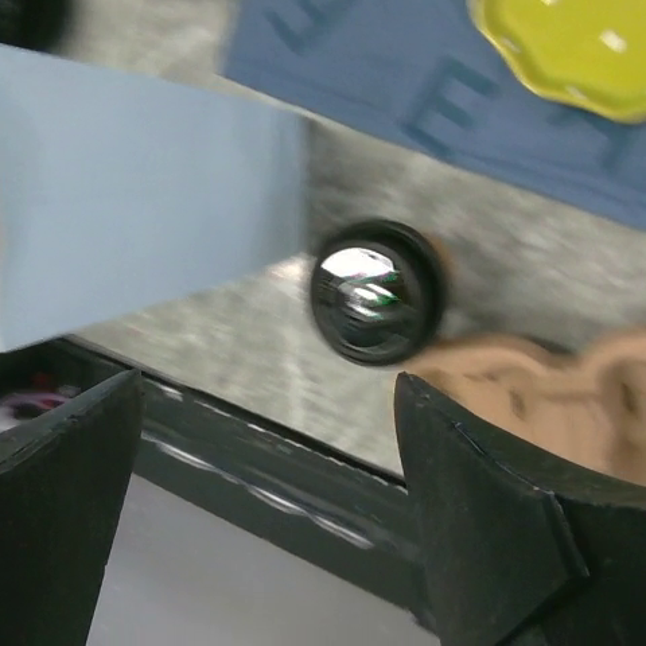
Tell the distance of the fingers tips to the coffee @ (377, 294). 6.3 inches
